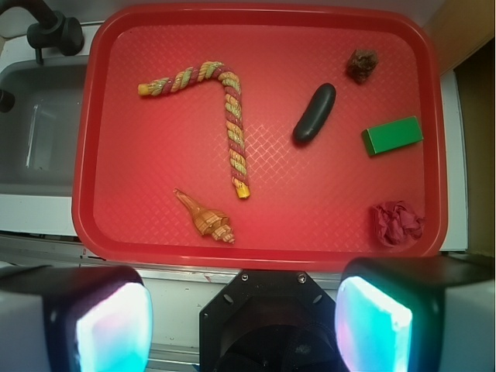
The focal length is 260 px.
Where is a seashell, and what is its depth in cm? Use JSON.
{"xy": [206, 219], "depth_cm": 28.1}
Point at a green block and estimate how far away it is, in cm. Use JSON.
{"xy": [393, 135], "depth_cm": 28.1}
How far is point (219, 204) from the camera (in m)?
0.294
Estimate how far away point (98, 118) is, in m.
0.307
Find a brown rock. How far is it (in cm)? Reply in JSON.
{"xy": [363, 64], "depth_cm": 27.4}
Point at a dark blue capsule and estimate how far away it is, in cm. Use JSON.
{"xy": [315, 112], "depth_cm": 28.3}
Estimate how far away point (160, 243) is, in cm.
29.2
